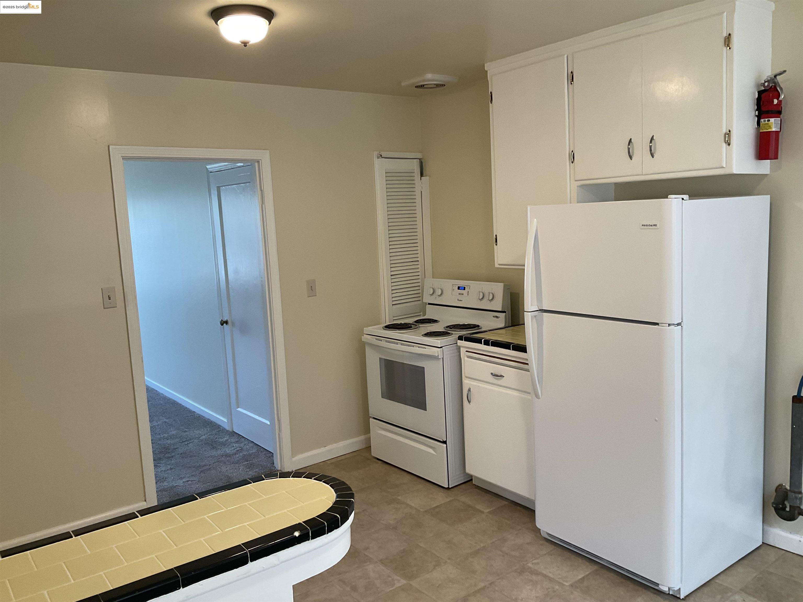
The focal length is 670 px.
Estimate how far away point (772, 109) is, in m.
2.84
